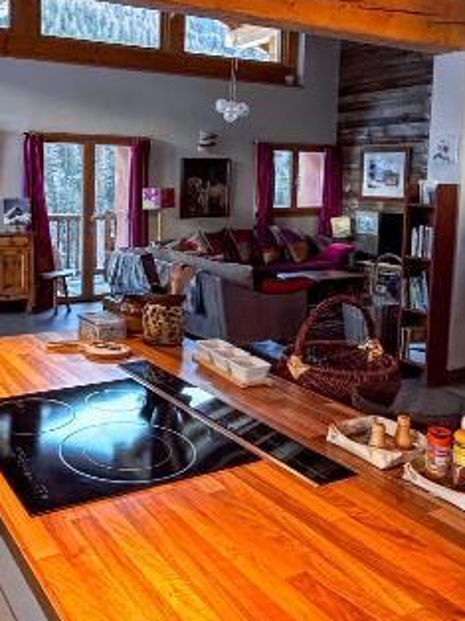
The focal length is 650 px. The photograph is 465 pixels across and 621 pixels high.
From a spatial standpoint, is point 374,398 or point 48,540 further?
point 374,398

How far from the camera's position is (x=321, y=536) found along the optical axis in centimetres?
123

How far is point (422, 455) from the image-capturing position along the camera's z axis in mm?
1542

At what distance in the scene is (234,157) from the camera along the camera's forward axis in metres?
9.30

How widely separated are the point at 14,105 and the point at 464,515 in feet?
23.1

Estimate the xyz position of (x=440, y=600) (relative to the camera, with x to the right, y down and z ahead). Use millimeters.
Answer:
(295, 426, 1109)

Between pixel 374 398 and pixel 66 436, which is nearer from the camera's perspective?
pixel 66 436

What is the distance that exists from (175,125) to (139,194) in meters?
1.12

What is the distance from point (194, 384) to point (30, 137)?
6145mm

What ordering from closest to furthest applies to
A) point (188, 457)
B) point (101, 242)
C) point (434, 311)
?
point (188, 457) < point (434, 311) < point (101, 242)

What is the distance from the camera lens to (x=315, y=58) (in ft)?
32.5

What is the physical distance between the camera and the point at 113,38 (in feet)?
25.7

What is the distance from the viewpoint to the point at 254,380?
1998 mm

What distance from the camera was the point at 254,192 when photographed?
378 inches

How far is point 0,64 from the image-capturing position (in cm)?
689

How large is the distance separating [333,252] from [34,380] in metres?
7.25

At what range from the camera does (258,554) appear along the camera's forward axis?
1.17m

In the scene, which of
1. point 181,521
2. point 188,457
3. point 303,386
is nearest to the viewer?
point 181,521

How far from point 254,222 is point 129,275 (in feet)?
10.7

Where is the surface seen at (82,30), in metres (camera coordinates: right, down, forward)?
(-1.88, -3.50, 7.51)

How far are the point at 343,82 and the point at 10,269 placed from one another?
6.17 metres

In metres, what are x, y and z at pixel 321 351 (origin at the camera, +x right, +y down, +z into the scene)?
(0.27, 0.12, 2.28)

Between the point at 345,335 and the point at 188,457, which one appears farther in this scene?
the point at 345,335
